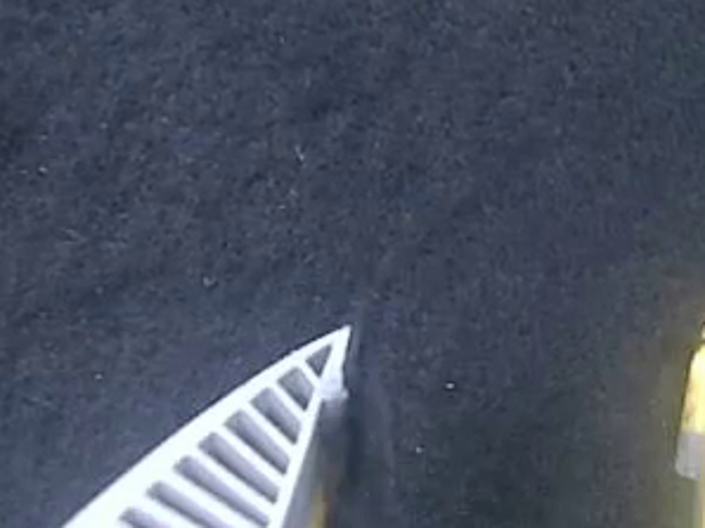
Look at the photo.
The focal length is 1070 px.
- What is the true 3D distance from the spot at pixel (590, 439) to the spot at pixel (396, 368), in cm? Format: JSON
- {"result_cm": 3.7}
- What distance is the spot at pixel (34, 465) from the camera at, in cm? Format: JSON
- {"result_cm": 17.9}
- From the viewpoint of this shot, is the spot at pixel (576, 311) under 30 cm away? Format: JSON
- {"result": true}
